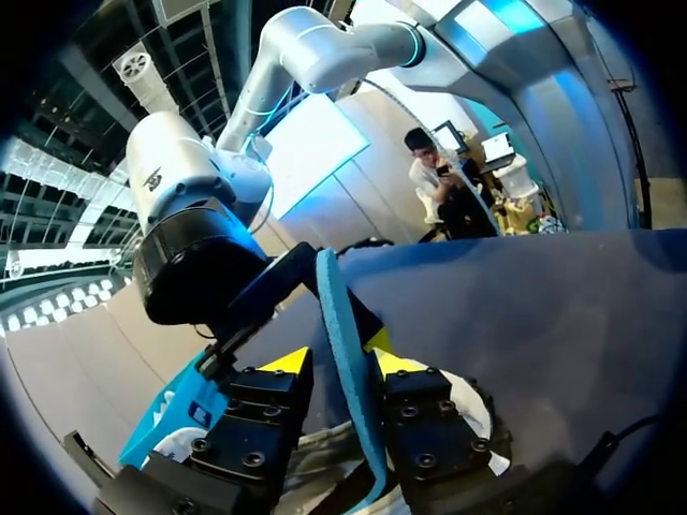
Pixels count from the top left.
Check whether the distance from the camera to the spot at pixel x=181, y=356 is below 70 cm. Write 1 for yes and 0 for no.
0

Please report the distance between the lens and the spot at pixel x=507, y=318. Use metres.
0.199 m

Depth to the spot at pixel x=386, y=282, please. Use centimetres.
49.9 cm

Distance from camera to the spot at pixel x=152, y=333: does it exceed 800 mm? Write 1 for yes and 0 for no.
1

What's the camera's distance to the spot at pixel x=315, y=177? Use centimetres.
176.5 cm

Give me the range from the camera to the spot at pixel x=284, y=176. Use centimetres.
180.9 cm

